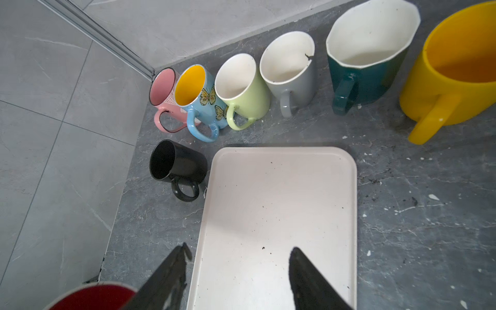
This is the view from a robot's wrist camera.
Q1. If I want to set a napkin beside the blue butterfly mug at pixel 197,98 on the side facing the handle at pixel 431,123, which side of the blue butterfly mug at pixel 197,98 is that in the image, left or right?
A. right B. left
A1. A

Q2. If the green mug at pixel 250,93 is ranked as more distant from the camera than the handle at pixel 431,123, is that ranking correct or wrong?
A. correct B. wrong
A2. A

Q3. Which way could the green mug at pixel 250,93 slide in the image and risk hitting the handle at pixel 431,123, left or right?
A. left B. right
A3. B

